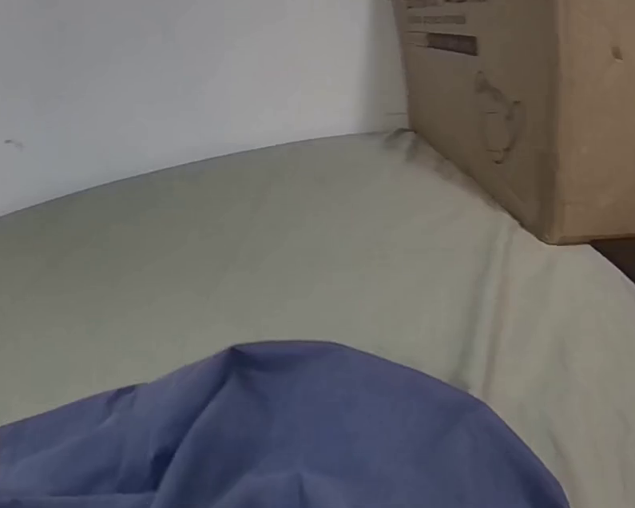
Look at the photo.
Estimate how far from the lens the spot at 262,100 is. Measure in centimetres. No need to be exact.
Depth: 100 cm.
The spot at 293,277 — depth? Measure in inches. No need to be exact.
It's roughly 19 in from the lens.
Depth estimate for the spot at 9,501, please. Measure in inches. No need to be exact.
The spot at 9,501 sits about 8 in away.
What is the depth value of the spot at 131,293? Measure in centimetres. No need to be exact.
Close to 50 cm.
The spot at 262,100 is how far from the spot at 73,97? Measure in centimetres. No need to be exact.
It's about 43 cm.
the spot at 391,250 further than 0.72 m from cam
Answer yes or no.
No.
